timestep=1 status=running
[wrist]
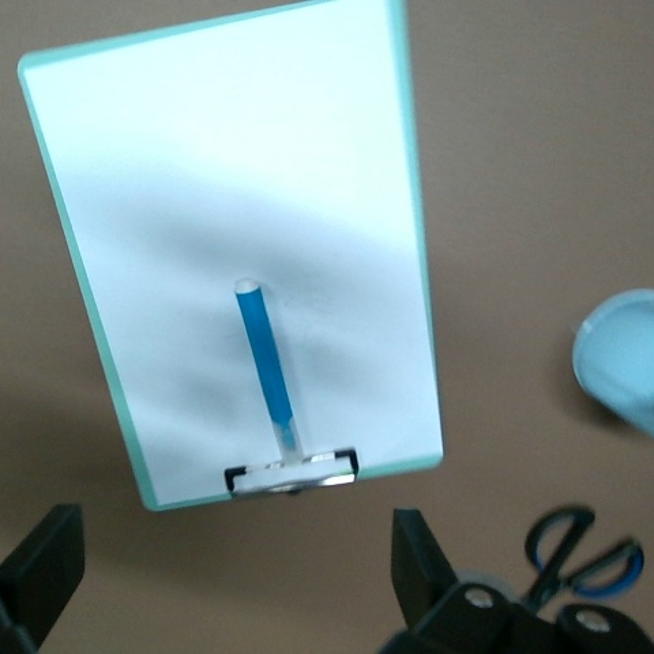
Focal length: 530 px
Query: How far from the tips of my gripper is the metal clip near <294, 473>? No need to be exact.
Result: 22 cm
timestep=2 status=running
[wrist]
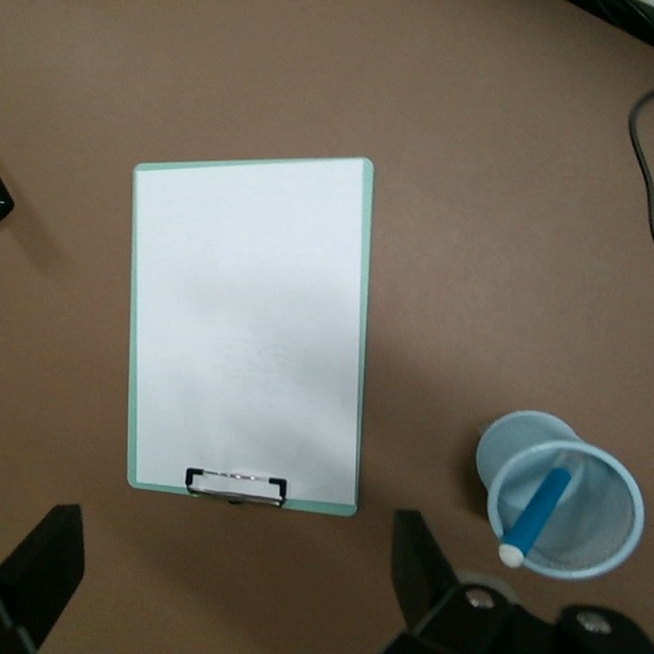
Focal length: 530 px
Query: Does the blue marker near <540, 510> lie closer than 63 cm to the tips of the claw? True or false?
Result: True
